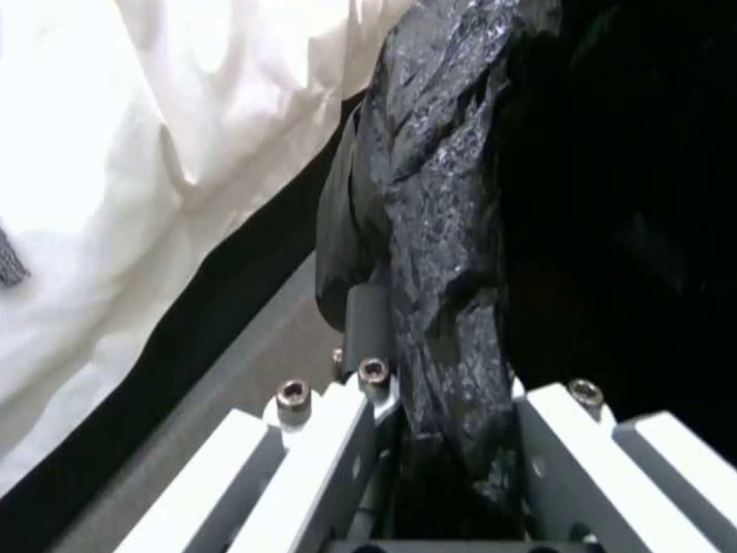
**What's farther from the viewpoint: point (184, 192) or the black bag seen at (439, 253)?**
Point (184, 192).

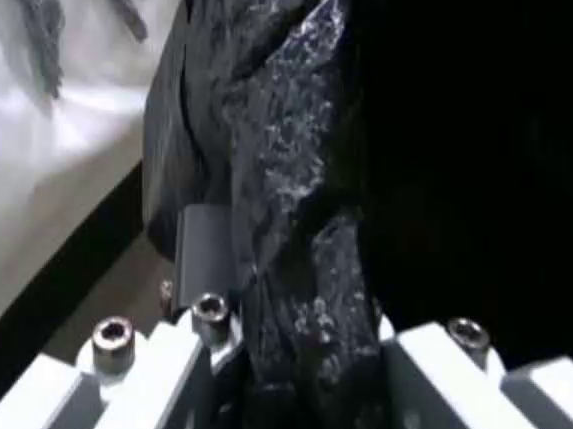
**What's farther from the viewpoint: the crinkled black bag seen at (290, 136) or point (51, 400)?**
The crinkled black bag seen at (290, 136).

